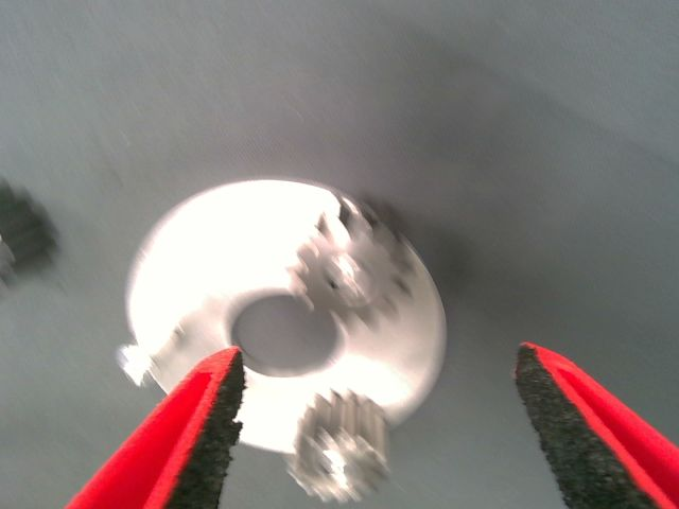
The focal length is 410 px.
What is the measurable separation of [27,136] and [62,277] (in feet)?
0.20

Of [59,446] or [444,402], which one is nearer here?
[444,402]

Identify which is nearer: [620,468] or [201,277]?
[620,468]

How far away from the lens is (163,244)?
0.16 m

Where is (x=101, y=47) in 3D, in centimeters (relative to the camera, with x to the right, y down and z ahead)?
(-8.2, -7.4, 13.8)

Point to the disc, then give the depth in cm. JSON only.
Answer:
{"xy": [212, 266], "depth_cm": 16.1}

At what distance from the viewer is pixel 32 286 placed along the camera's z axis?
0.592 feet

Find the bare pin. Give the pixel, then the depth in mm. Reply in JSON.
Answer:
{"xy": [136, 361], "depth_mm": 153}

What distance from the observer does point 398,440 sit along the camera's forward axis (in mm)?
213

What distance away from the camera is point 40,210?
6.47 inches

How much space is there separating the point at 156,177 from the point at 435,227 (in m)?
0.11

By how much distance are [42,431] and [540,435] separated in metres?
0.25

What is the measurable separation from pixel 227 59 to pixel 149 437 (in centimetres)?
12.1

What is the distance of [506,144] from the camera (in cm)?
14.7

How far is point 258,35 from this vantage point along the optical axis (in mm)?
135

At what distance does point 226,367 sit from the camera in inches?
3.37

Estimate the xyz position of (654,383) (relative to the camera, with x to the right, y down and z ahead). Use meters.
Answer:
(0.147, 0.057, 0.191)

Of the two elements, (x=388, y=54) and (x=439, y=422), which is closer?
(x=388, y=54)

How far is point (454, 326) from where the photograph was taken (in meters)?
0.18
